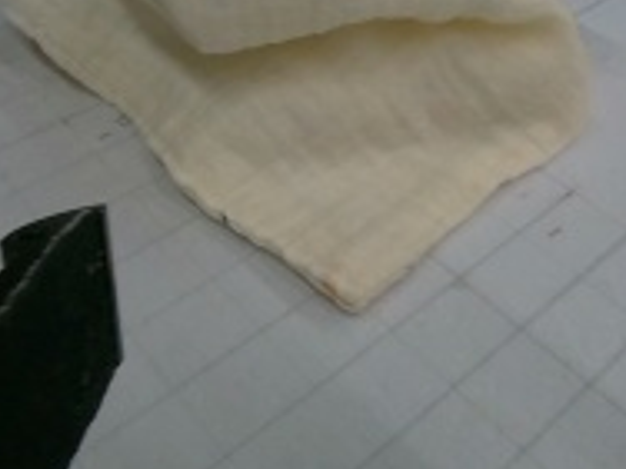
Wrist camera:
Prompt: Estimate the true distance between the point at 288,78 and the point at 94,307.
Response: 12 cm

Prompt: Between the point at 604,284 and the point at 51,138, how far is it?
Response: 16 cm

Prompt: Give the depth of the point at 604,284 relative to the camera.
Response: 18 cm

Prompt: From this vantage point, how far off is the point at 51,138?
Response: 21 cm

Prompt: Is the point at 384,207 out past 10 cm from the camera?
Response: Yes

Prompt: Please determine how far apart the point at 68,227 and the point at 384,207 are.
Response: 12 cm

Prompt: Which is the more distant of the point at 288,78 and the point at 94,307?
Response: The point at 288,78

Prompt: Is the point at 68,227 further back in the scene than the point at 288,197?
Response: No

